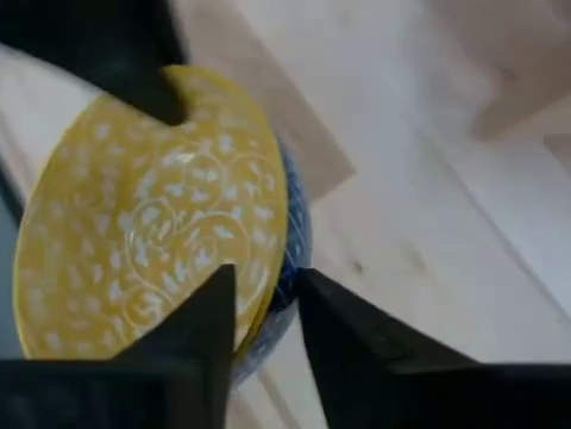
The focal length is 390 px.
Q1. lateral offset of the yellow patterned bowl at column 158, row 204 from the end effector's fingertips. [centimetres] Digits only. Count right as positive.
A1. -4

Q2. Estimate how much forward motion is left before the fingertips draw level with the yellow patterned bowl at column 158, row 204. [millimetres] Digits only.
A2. 35

